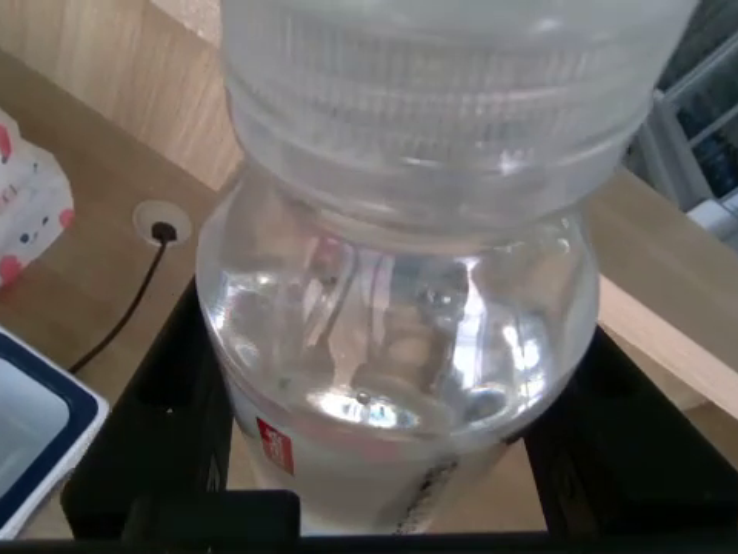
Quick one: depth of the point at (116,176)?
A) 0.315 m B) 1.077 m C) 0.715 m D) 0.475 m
D) 0.475 m
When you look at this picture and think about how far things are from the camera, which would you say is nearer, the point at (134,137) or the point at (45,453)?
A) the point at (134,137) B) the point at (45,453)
B) the point at (45,453)
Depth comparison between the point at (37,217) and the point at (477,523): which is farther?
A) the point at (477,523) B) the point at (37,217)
A) the point at (477,523)
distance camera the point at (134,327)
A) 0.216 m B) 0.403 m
B) 0.403 m
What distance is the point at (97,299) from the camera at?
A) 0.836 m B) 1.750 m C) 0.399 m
C) 0.399 m
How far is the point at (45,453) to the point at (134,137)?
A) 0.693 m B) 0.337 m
B) 0.337 m
